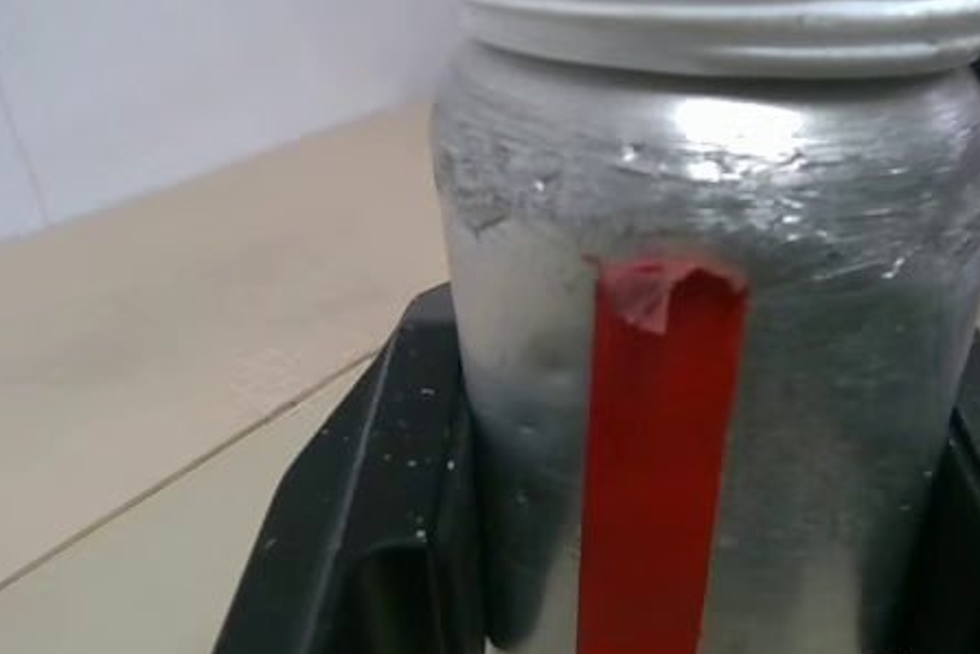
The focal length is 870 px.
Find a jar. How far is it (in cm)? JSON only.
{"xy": [713, 356], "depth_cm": 5.7}
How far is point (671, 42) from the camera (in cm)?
5.4
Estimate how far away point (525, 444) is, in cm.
6.4
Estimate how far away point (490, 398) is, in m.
0.066
